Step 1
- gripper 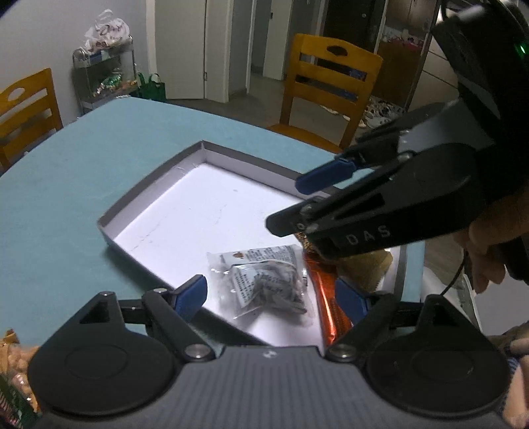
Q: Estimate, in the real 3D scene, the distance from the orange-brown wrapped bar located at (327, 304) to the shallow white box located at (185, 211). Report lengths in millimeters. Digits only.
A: 186
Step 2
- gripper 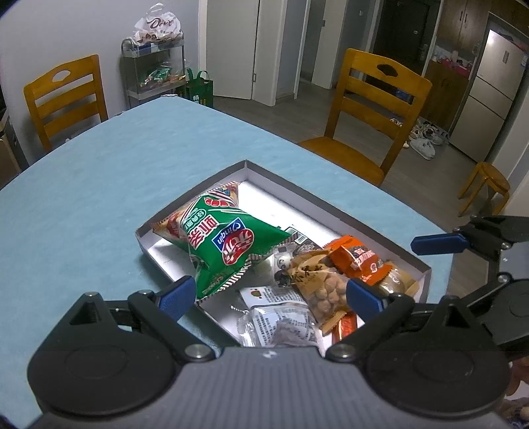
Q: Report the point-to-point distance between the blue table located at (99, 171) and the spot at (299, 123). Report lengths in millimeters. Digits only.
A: 1869
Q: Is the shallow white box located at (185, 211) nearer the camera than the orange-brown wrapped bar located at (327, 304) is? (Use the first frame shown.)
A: No.
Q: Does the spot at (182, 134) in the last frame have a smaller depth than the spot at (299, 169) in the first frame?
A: No.
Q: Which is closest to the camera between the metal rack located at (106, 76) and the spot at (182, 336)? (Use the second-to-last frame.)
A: spot at (182, 336)
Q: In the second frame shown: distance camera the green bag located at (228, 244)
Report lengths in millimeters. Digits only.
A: 217
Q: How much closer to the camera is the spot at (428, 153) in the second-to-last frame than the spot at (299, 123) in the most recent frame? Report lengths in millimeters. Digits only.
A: 1882
